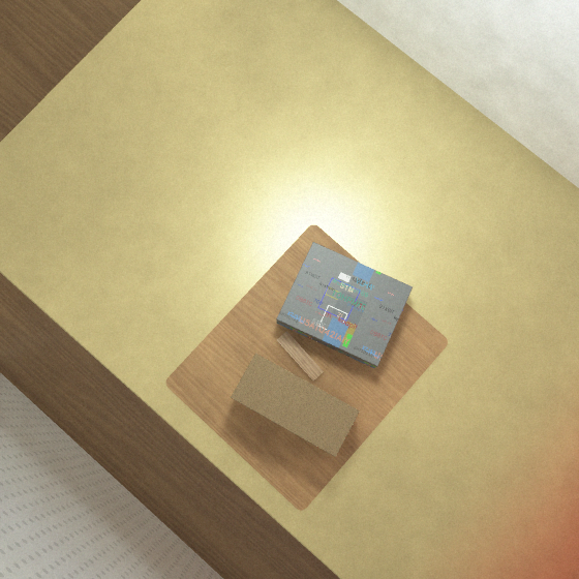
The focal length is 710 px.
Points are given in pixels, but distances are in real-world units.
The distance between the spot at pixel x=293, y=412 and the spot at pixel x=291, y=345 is 13.4 cm.
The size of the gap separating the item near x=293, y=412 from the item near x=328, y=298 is 6.6 cm.
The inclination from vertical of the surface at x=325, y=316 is 90 deg.
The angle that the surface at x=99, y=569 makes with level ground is 90 deg.
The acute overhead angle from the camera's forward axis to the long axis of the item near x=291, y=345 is 43 deg.
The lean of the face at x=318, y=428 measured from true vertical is 90 deg.
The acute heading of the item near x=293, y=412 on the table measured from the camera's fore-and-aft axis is 62 deg.
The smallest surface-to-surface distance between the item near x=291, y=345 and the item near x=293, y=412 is 1.0 cm.
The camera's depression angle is 80 deg.
